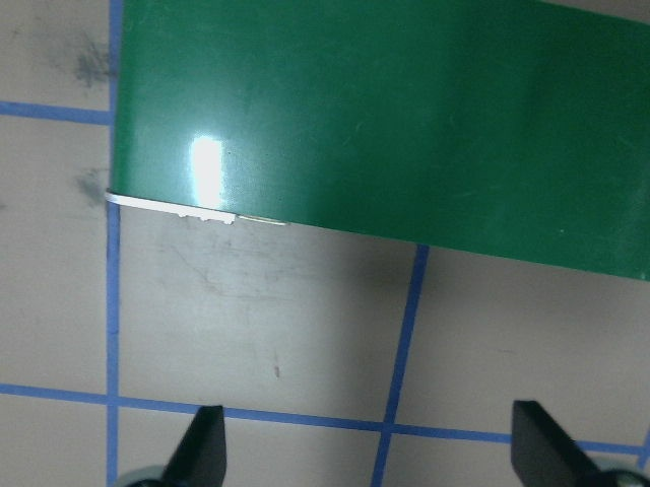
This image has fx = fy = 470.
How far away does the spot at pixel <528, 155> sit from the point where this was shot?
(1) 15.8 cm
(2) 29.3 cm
2
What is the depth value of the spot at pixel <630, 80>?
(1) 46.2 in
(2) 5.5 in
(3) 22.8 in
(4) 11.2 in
4
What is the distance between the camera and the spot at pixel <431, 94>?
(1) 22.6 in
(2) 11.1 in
2
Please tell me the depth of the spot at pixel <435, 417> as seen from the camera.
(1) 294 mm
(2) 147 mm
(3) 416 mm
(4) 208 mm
3
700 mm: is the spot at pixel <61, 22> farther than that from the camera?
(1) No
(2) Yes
1
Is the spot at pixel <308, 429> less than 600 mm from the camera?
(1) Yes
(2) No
1
